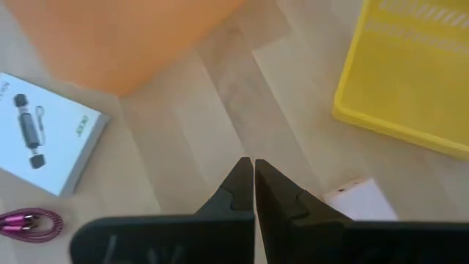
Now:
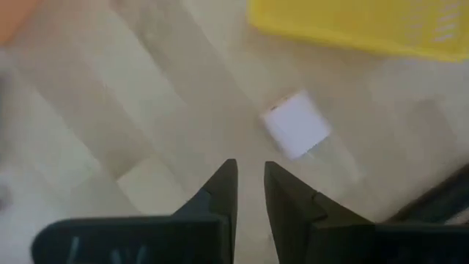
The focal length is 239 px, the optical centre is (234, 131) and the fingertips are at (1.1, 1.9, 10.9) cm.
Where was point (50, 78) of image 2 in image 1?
[146, 127]
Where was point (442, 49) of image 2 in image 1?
out of view
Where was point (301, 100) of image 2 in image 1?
[371, 185]
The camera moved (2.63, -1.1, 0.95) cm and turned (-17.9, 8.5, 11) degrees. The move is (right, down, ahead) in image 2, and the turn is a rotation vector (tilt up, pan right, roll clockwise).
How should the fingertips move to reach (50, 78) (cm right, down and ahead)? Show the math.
Same point in image 1: (146, 127)
Lens distortion: small
Corrected for the turn = (146, 127) rotated by (17.9, -8.5, -11) degrees = (91, 70)
Disparity in x = 91 - 50 = 41 px
Pixels from centre = 91 - 234 = -143 px
Depth = (focal length * move right - pixels from centre * move ahead) / disparity = (239 * 2.63 - (-143) * 0.95) / 41 = (628.57 - (-135.85)) / 41 = 764.42 / 41 = 18.6 cm
Right of the camera = (x - centre x) * depth / focal length = (50 - 234) * 18.6 / 239 = -14.3 cm
Down from the camera = (y - centre y) * depth / focal length = (78 - 131) * 18.6 / 239 = -4.1 cm
From the fingertips = (right, down, depth) - fingertips = (-14.3, -4.1, 18.6) - (1.1, 1.9, 10.9) = (-15.4, -6.0, 7.7) cm
Between the fingers? no
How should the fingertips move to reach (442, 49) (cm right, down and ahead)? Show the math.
Same point in image 1: out of view, so can't triangulate
Depth: about 17.3 cm
Right of the camera: about 15.3 cm
Down from the camera: about -6.0 cm
From the fingertips = (right, down, depth) - fingertips = (15.3, -6.0, 17.3) - (1.1, 1.9, 10.9) = (14.2, -7.9, 6.4) cm
Between the fingers? no
